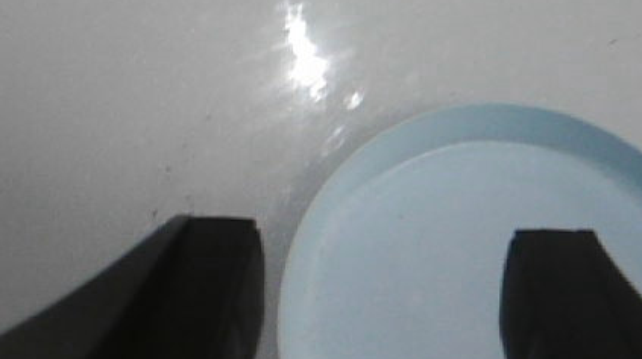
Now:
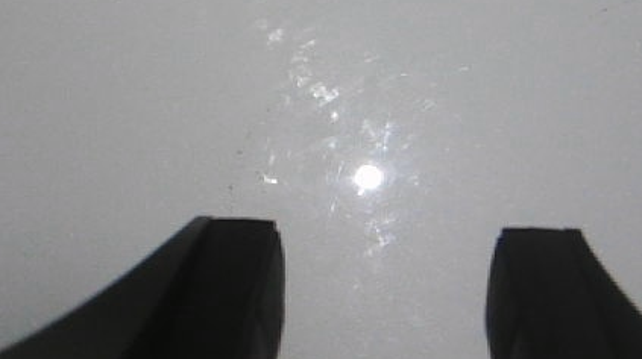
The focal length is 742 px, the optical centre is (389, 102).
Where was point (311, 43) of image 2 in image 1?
[274, 31]
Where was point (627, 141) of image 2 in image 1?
[623, 209]
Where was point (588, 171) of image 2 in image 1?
hidden
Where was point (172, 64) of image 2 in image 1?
[102, 34]
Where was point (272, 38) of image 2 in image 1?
[227, 17]
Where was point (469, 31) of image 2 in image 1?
[461, 42]
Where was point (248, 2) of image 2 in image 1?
out of view
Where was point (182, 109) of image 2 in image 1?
[110, 98]
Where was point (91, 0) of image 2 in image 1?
out of view
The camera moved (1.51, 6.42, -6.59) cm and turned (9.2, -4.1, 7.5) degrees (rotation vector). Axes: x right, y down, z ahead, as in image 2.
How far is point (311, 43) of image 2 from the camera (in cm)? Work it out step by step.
Match in image 1: (274, 31)
Lens distortion: small
Corrected for the turn = (274, 31) rotated by (-9.2, 4.1, -7.5) degrees = (327, 162)
Shift in y = 162 - 43 = 119 px
Pixels from centre = 162 - 102 = 60 px
Depth = (focal length · move down - pixels from centre · move ahead) / shift = (742 · 6.42 - 60 · (-6.59)) / 119 = (4763.64 - (-395.4)) / 119 = 5159.04 / 119 = 43.4 cm
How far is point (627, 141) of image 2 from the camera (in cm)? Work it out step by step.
Match in image 1: (623, 209)
Lens distortion: small
Corrected for the turn = (623, 209) rotated by (-9.2, 4.1, -7.5) degrees = (713, 301)
Shift in y = 301 - 141 = 160 px
Pixels from centre = 301 - 102 = 199 px
Depth = (focal length · move down - pixels from centre · move ahead) / shift = (742 · 6.42 - 199 · (-6.59)) / 160 = (4763.64 - (-1311.41)) / 160 = 6075.05 / 160 = 38.0 cm
